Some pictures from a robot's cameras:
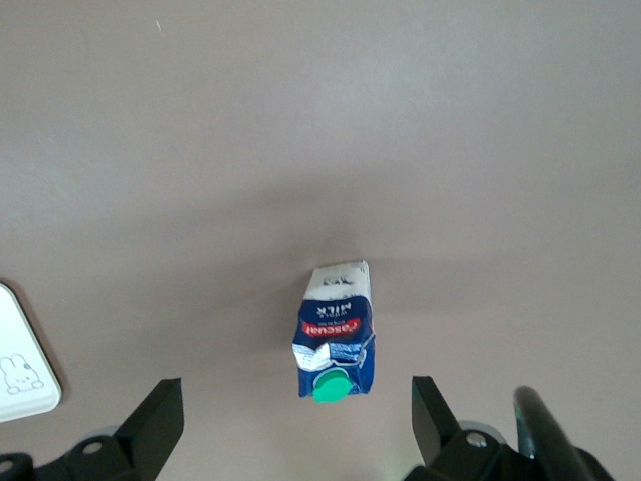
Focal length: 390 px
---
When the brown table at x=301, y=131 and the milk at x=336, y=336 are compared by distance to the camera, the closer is the milk.
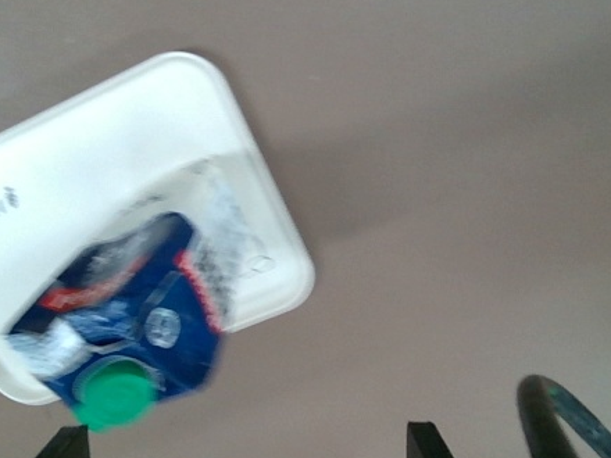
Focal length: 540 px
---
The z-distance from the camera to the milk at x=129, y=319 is 21.9 centimetres.
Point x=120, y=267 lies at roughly 25.5 centimetres from the camera.
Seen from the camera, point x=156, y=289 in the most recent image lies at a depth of 23.7 centimetres.
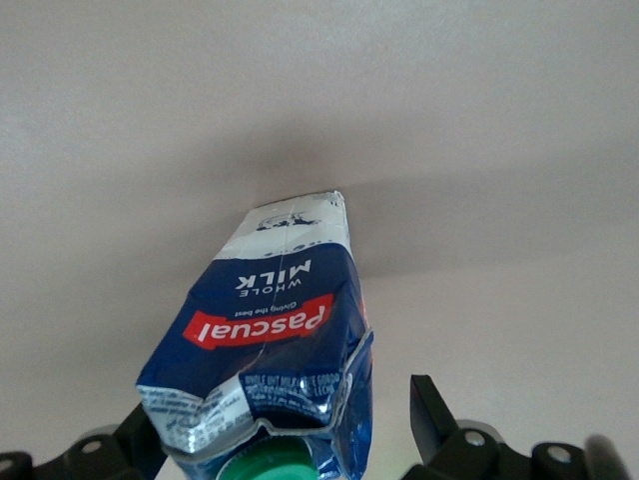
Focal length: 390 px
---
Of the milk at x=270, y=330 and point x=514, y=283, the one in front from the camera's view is the milk at x=270, y=330.
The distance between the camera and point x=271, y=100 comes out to 26.7 centimetres.
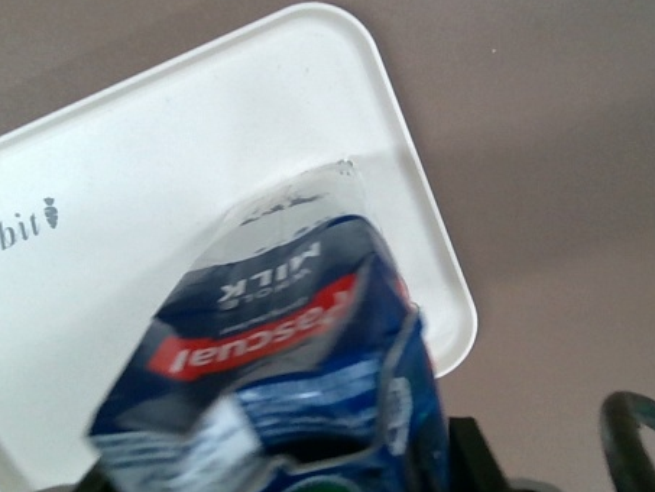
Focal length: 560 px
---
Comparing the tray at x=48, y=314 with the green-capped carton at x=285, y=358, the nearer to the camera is the green-capped carton.
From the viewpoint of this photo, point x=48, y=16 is 27.1 centimetres away.
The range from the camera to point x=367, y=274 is 14.2 centimetres.
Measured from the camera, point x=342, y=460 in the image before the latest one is 11.9 centimetres away.
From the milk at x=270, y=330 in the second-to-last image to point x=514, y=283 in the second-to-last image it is 25.8 centimetres.
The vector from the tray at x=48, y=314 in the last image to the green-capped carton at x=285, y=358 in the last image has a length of 24.1 centimetres.
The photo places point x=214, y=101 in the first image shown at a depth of 47.6 centimetres.
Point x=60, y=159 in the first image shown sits 50.1 centimetres from the camera.
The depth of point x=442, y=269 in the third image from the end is 45.1 centimetres.
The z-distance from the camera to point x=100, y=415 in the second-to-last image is 39.4 centimetres.
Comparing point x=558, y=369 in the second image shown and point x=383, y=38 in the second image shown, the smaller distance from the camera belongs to point x=383, y=38 in the second image shown.
